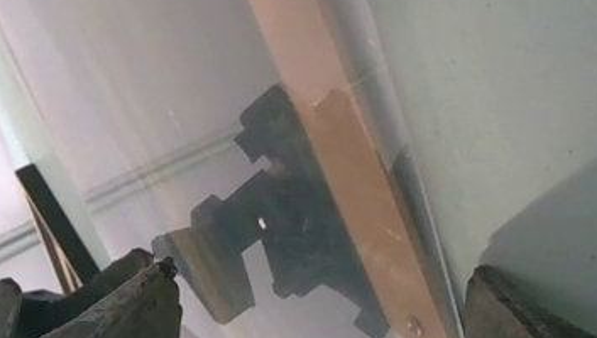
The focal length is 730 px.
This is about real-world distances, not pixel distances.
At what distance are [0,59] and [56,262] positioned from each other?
303mm

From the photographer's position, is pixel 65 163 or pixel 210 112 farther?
pixel 65 163

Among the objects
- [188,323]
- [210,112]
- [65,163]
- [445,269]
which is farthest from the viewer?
[65,163]

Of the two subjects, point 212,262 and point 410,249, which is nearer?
point 410,249

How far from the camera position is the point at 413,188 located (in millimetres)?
146

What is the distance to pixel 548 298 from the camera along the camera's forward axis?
126 mm

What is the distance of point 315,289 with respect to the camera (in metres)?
0.220

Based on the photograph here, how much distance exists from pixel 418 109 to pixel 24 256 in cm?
108.6

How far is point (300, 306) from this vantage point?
239 mm

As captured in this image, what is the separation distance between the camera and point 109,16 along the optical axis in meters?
0.272

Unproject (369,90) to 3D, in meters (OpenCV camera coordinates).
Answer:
(0.014, -0.015, 0.144)

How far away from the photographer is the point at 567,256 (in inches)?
4.58

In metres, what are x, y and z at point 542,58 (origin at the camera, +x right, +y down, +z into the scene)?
(0.035, -0.016, 0.103)

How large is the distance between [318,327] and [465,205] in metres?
0.110

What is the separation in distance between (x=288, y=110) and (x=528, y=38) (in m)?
0.084

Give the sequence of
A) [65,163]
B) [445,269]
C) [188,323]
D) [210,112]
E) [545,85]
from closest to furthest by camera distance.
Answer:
[545,85] < [445,269] < [210,112] < [188,323] < [65,163]

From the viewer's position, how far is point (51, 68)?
1.346 ft

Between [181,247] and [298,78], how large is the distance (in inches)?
7.53

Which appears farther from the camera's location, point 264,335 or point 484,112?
point 264,335

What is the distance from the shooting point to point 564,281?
120 millimetres

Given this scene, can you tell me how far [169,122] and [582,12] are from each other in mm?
195

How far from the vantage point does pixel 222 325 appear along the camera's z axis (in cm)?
34.8

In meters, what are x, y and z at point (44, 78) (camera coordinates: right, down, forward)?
(-0.152, -0.054, 0.445)
